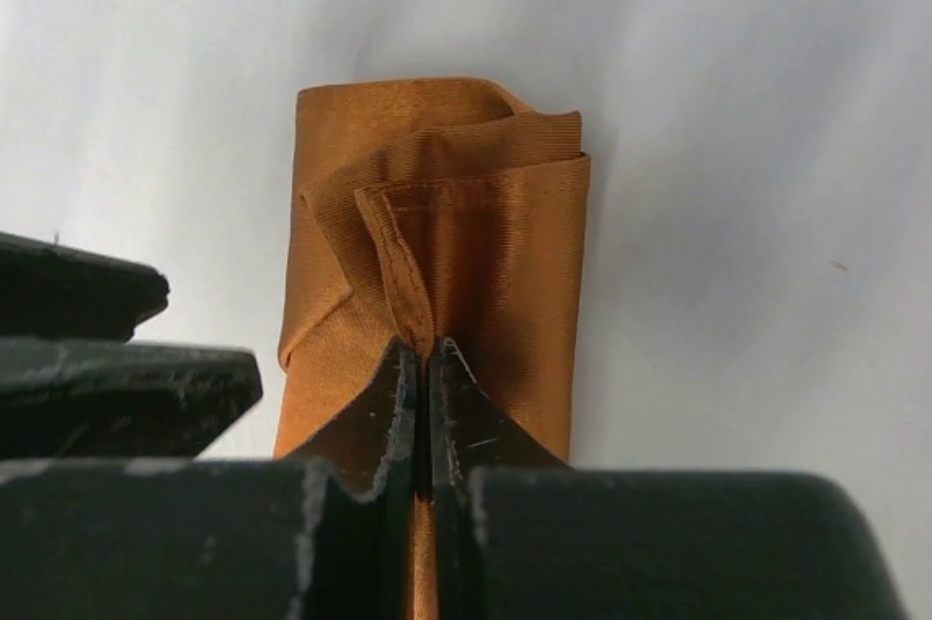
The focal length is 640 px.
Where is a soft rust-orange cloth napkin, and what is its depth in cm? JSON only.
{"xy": [439, 191], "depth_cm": 14.8}
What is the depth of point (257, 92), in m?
0.21
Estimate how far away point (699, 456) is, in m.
0.15
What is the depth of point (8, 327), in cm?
11.7
